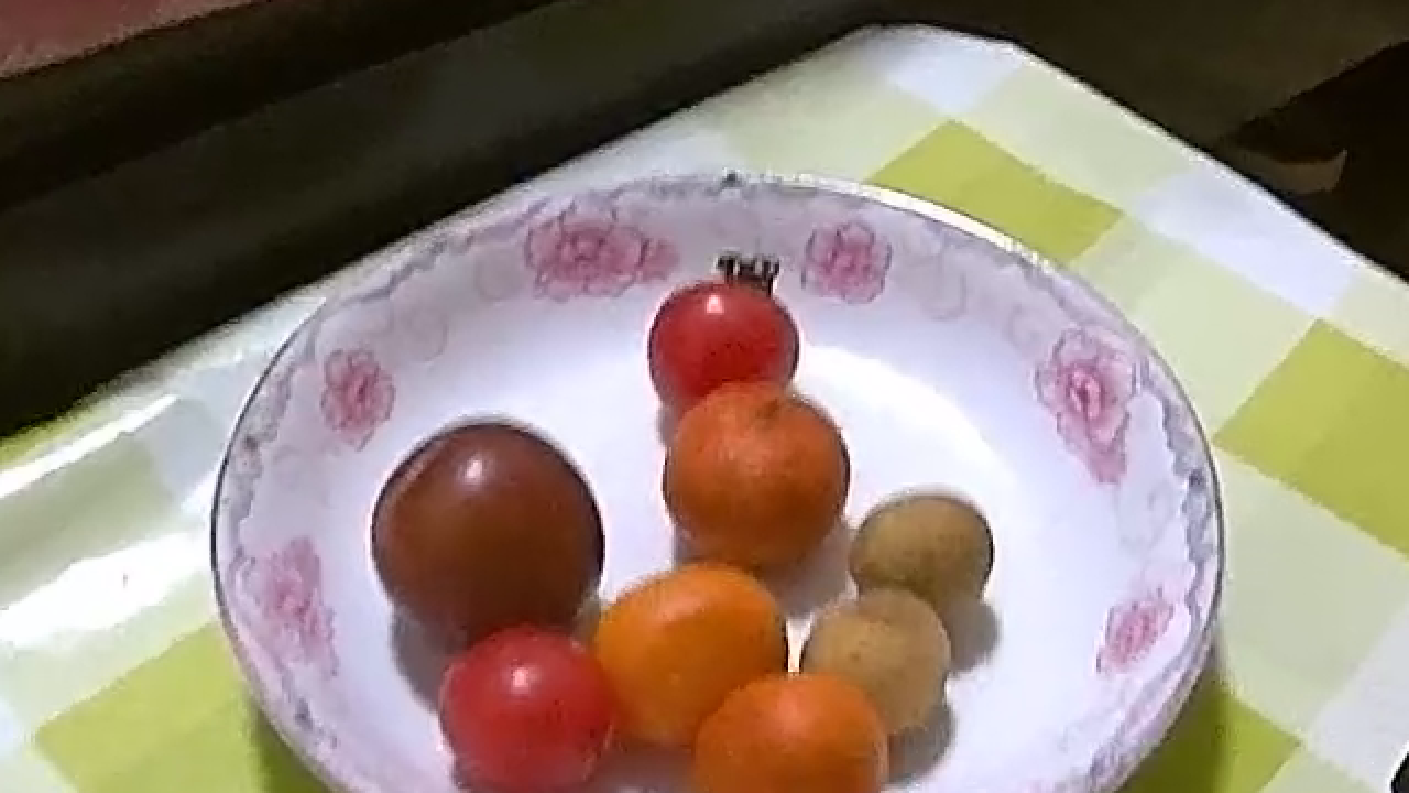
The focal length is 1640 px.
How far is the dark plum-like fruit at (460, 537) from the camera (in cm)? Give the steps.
Real size ~ 4.0 cm
Opposite edges: (372, 552), (600, 514)
Size in pixels = sqrt((600 - 372)**2 + (552 - 514)**2) = 231 px
Distance from the camera = focal length * real size / size in pixels = 1640 * 4.0 / 231 = 28.4 cm
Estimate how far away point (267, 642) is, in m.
0.275
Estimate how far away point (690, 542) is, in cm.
30.5
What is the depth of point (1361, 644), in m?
0.286
